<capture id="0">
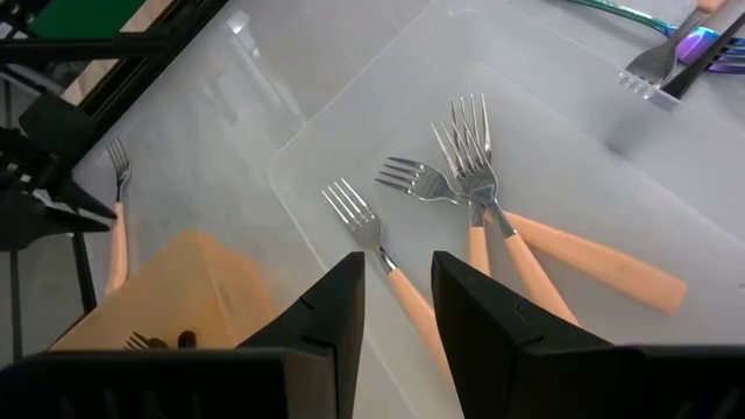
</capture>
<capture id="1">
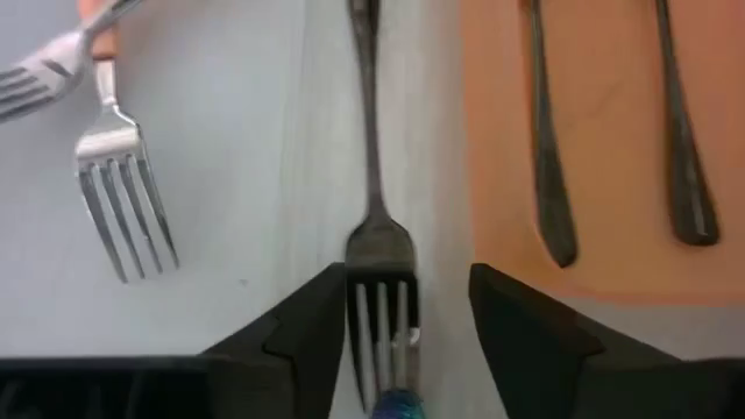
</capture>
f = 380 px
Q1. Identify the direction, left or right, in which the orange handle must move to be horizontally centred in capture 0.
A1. left

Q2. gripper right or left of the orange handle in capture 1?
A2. right

